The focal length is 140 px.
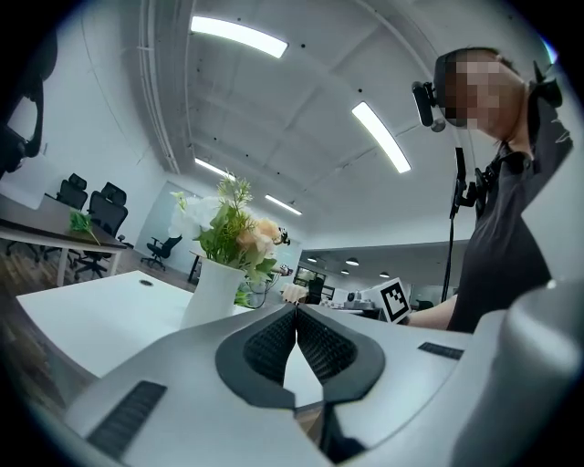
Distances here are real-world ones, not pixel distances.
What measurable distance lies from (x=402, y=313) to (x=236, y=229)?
0.292m

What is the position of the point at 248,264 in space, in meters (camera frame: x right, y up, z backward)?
(-0.075, -0.052, -0.221)

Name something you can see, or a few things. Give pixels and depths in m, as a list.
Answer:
- vase (212, 293): 0.184 m

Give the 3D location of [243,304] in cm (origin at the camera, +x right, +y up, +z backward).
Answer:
(-18.7, -26.2, -46.6)

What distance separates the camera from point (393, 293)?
174mm

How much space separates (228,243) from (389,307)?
0.263 m

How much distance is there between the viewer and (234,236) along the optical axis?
0.210 m

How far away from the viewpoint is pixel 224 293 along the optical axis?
0.192 meters

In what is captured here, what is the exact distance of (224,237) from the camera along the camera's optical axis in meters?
0.207

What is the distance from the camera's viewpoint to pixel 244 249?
0.215 metres

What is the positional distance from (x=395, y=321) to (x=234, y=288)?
0.249m

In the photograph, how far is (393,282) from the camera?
0.609ft

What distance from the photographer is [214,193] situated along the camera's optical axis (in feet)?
12.277

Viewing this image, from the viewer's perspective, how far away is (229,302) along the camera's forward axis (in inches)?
7.84

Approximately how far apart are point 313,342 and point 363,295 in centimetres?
17.2
